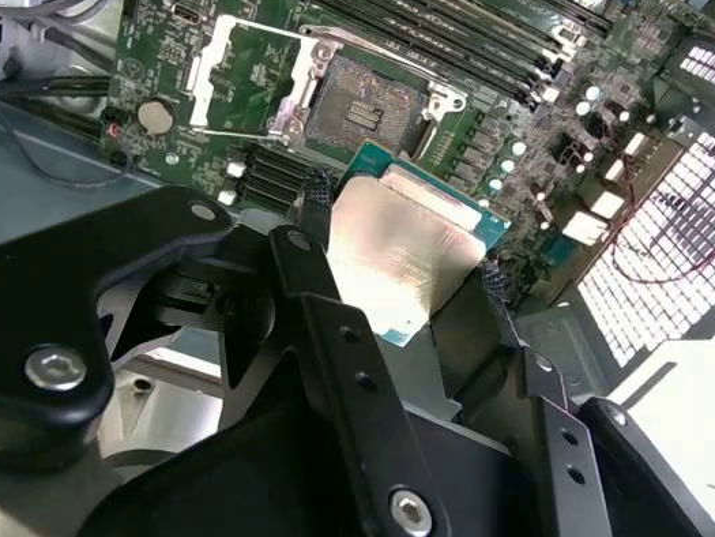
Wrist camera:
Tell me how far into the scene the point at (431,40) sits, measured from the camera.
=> 11.7 inches
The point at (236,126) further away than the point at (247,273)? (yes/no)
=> Yes
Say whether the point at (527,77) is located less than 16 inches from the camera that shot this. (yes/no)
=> Yes
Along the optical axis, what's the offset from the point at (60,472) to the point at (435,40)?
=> 9.3 inches
